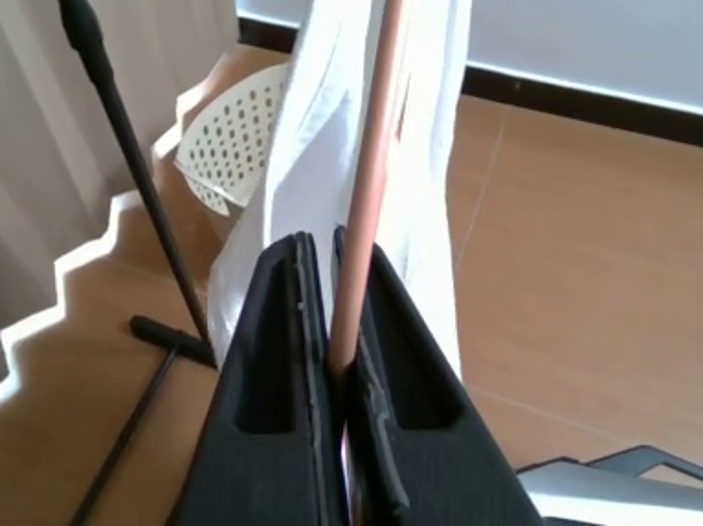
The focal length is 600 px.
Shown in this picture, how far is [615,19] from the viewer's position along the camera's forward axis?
1.307 meters

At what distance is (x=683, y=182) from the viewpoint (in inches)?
56.47

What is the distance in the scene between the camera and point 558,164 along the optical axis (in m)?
1.483

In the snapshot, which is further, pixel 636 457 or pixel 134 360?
pixel 134 360

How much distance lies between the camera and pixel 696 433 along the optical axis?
1127 mm

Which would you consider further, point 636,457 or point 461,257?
point 461,257

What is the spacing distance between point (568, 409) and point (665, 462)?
0.886ft

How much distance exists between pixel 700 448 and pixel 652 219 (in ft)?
1.634

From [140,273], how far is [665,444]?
107.5 centimetres

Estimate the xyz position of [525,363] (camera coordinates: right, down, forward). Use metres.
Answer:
(0.327, 0.196, 1.208)

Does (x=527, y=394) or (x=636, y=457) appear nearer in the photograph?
(x=636, y=457)

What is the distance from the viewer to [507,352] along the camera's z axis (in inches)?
48.19

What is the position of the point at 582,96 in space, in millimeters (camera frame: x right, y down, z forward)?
(523, -386, 1479)

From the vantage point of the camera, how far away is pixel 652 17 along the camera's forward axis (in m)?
1.282

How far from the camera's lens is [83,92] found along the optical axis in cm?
106.2

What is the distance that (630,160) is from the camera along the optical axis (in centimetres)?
147.9

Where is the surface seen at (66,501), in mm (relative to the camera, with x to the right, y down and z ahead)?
(-523, 438, 1027)

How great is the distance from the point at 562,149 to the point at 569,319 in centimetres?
46.2

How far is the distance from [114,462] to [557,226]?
3.424 ft

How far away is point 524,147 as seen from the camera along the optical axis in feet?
4.969

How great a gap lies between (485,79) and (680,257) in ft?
1.962
